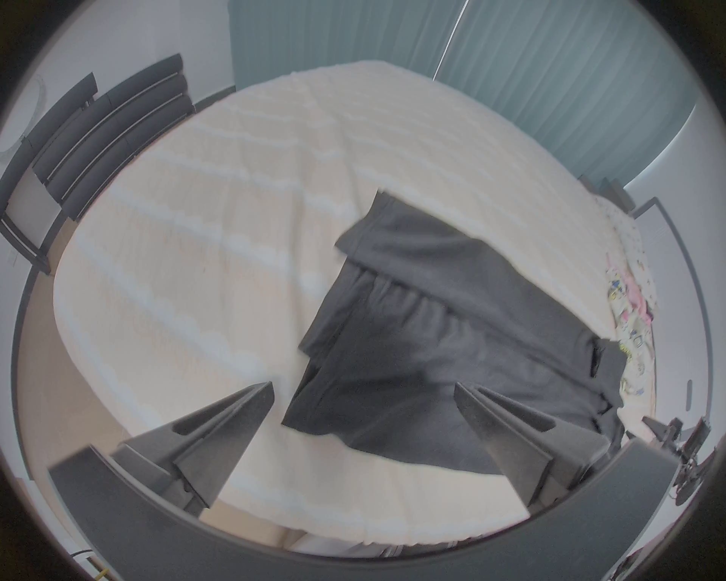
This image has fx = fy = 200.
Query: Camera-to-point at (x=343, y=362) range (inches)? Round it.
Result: 5
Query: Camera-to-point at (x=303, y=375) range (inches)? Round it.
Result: 5
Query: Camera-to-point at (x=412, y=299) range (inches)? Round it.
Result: 6
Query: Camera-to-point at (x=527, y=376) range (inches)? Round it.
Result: 6
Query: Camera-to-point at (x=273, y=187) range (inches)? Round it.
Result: 7
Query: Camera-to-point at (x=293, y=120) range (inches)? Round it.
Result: 9
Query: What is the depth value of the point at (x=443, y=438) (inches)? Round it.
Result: 5
